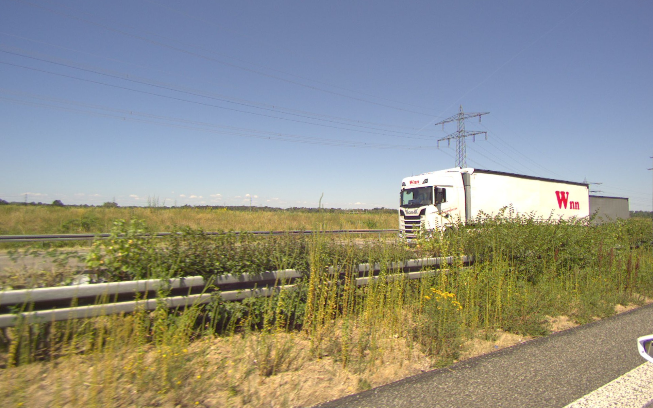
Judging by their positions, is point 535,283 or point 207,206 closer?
point 535,283

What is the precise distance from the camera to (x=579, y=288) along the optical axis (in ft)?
18.9

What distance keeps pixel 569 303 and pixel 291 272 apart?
4055mm

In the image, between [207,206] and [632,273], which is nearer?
[632,273]

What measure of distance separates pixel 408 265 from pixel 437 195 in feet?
49.2

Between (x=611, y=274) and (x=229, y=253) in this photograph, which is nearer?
(x=229, y=253)

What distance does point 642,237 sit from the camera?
9.53m

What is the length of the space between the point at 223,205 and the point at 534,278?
81.2 feet

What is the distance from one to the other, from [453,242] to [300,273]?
2.76 m

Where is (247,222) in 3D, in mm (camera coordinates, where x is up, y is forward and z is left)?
(-1180, 26095, 6340)

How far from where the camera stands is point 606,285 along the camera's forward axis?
6.10m

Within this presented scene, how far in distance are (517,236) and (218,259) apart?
5204 mm

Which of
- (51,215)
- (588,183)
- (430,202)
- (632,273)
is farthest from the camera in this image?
(588,183)

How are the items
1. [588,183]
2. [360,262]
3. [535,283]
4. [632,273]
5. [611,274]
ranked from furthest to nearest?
1. [588,183]
2. [632,273]
3. [611,274]
4. [535,283]
5. [360,262]

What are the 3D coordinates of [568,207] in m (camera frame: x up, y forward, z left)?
(-0.10, 23.41, -16.72)

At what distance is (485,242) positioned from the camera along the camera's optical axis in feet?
19.6

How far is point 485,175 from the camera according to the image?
18.7 meters

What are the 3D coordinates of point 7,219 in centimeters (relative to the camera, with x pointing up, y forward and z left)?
(-72, 1953, 1873)

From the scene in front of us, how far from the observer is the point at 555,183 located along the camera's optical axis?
74.5 ft

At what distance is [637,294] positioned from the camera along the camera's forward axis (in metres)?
5.95

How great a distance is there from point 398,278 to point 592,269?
414 centimetres

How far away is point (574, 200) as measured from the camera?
942 inches

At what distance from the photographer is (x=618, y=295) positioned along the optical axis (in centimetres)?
575
